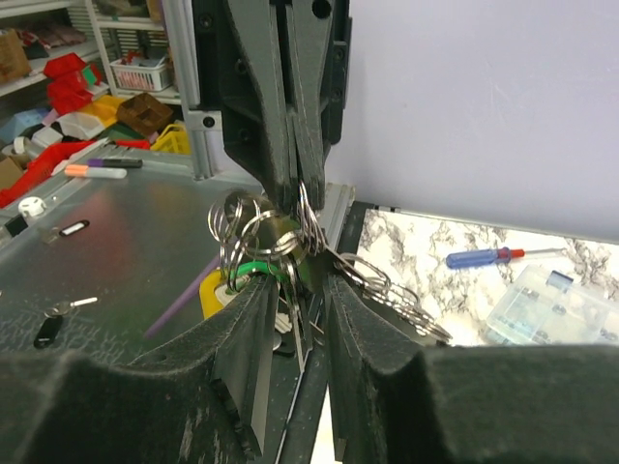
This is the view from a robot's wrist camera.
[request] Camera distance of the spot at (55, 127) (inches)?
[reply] About 79.4 inches from the camera.
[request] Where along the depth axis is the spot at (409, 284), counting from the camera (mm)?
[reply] It's about 537 millimeters away.
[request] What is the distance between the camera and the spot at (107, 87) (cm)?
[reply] It's 221.2 centimeters away.
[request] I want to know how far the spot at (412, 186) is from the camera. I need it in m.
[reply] Approximately 0.702 meters.
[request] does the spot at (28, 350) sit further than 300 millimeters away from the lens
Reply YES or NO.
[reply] YES
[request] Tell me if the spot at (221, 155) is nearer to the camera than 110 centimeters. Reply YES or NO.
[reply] YES
